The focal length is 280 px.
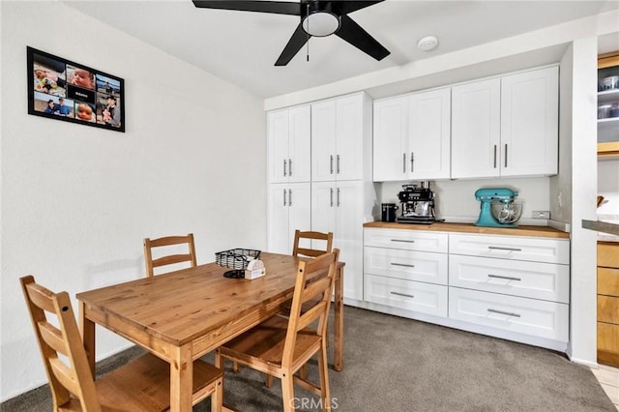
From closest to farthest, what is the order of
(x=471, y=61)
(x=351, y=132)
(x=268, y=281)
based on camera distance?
(x=268, y=281) < (x=471, y=61) < (x=351, y=132)

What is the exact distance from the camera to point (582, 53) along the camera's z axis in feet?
6.79

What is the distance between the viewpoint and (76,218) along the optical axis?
202 cm

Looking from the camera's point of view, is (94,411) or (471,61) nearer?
(94,411)

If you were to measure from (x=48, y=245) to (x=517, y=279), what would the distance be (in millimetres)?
3596

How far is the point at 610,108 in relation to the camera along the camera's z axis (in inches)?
86.9

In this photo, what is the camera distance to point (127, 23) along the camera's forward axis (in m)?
2.15

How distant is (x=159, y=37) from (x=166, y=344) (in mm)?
2456

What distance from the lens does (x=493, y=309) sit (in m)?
2.44

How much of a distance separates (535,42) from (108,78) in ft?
11.1

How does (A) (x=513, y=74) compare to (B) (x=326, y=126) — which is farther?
(B) (x=326, y=126)

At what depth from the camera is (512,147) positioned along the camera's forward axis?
102 inches

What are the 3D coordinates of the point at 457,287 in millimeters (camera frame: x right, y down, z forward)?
(1394, 767, 2602)

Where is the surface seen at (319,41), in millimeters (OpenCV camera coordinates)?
(87, -1405, 2361)

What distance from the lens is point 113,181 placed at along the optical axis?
7.29ft

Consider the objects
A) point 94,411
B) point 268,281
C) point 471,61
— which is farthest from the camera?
point 471,61

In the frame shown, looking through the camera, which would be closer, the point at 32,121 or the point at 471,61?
the point at 32,121

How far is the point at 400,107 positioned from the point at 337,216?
4.70 feet

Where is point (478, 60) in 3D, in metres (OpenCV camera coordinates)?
(1.48, -1.28, 2.43)

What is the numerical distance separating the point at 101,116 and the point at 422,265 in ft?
10.2

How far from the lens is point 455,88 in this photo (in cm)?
285

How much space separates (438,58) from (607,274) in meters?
2.19

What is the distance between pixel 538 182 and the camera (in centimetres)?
278
